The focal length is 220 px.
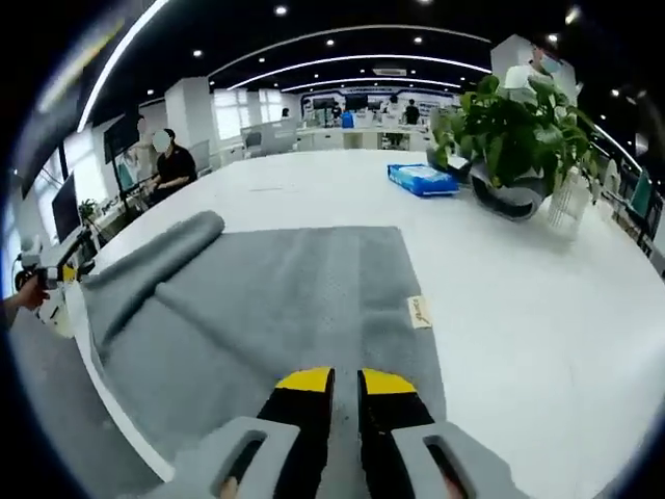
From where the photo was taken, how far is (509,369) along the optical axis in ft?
0.421

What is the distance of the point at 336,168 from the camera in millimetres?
645

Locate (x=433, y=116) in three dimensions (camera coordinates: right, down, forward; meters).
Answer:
(1.393, -2.277, 2.550)

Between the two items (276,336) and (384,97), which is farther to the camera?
(384,97)

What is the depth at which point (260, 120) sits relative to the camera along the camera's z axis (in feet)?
16.781

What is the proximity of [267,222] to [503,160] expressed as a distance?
0.429m

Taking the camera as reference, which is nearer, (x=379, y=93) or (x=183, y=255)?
(x=183, y=255)

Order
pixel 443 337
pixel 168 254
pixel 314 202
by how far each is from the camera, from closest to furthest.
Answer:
pixel 443 337 < pixel 168 254 < pixel 314 202

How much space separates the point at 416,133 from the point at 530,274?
2579 mm

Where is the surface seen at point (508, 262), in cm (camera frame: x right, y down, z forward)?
(22.5, -0.6, 23.4)

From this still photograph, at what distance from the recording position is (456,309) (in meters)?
0.188

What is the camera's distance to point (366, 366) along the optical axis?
0.154 metres

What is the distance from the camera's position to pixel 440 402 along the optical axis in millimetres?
123

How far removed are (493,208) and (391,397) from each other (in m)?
0.441

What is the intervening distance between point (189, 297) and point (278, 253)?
134mm

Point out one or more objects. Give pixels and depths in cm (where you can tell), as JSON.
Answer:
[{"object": "blue packet", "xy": [420, 179], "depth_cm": 40.8}, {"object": "potted plant", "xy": [508, 125]}, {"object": "small label", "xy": [419, 309], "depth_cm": 19.4}]

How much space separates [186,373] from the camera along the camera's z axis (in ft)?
0.475

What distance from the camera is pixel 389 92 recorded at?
4746mm
